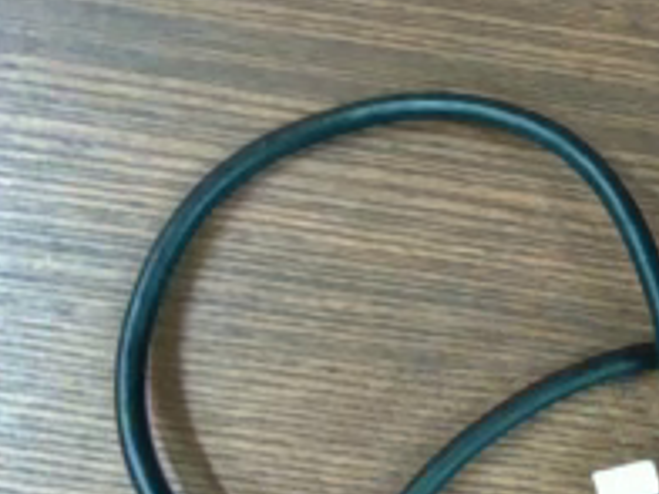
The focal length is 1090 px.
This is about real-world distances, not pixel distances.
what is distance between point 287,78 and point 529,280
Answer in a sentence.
From point 287,78 to point 529,280 it is 66 mm.
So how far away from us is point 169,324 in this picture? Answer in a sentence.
Point 169,324 lies at roughly 226 mm from the camera.
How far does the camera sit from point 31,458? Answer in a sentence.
The depth of point 31,458 is 225 mm.
